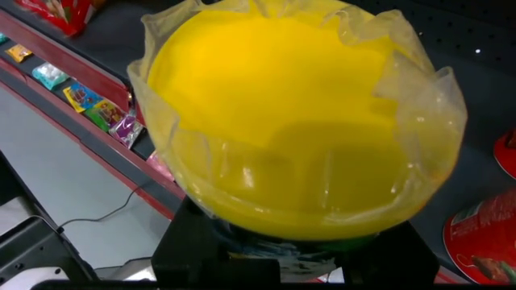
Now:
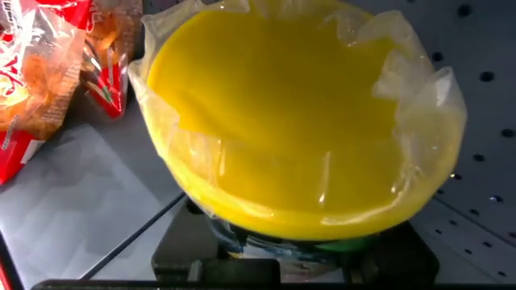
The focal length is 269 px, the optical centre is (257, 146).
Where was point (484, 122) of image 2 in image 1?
out of view
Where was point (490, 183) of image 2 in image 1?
out of view
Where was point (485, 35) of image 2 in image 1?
out of view
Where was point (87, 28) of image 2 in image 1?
out of view
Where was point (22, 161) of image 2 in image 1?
[84, 21]
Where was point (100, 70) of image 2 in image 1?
out of view
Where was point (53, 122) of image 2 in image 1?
out of view
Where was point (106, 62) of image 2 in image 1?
out of view
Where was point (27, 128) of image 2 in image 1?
out of view
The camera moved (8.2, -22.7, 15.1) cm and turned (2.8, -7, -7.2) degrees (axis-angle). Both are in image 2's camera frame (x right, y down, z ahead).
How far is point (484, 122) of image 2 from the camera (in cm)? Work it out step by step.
Same point in image 1: out of view, so can't triangulate
Depth ≈ 15.4 cm
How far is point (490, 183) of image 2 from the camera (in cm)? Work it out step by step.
Same point in image 1: out of view, so can't triangulate
Depth ≈ 17.4 cm
